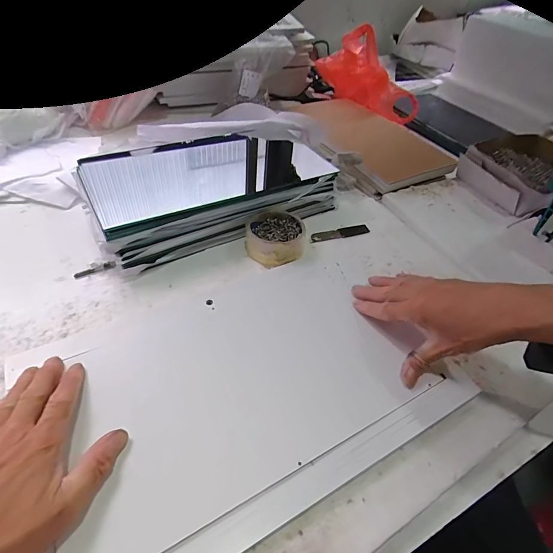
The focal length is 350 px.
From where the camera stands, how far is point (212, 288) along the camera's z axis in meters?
0.464

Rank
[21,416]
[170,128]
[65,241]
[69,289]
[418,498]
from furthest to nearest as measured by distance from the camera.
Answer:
[170,128] → [65,241] → [69,289] → [418,498] → [21,416]

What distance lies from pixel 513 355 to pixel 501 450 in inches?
4.50

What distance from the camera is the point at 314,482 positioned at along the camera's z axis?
0.304 meters

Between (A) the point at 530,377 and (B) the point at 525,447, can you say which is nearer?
(B) the point at 525,447

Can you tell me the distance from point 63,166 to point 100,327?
15.45 inches

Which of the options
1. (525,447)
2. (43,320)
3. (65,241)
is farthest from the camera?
(65,241)

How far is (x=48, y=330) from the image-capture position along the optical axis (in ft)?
1.304

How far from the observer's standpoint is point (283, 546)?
27.5 cm

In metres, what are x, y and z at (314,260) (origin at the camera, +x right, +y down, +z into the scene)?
(0.056, -0.023, 0.513)

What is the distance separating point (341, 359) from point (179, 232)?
0.897 ft

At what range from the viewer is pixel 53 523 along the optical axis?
0.786ft

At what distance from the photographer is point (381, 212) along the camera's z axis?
63.1 cm

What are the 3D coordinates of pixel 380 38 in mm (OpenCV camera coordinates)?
(428, -984, 1441)

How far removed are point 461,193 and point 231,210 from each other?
47.6cm

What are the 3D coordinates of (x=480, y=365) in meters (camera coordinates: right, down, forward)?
(0.244, 0.106, 0.417)

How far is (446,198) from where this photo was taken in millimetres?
674

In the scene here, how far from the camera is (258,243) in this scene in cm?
48.7

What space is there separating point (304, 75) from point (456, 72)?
1.868ft

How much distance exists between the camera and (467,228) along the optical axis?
60.8 cm

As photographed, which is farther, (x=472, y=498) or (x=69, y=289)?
(x=69, y=289)

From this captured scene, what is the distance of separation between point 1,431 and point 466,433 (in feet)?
1.374

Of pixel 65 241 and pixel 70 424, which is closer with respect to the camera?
pixel 70 424
